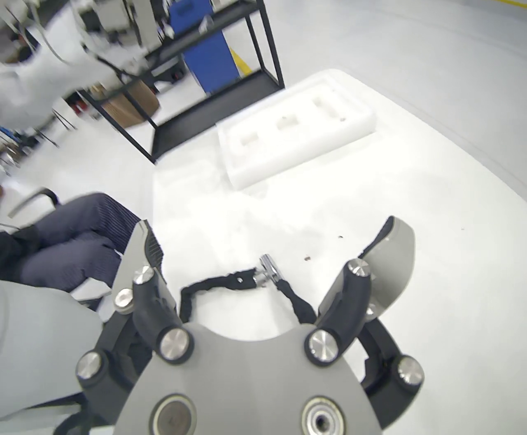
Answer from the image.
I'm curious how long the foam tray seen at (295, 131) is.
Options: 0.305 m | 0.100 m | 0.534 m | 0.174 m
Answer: 0.305 m
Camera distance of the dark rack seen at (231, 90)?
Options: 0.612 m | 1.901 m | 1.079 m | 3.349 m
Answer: 1.079 m
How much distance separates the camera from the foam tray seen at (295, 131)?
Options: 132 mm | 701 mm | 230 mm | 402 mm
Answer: 402 mm
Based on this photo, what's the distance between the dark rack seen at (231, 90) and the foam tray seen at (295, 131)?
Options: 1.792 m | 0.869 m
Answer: 0.869 m
